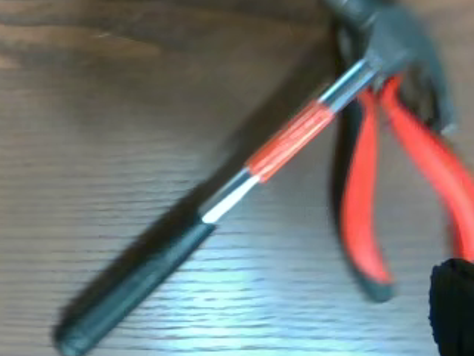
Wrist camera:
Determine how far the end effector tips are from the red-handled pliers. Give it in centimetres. 12 centimeters
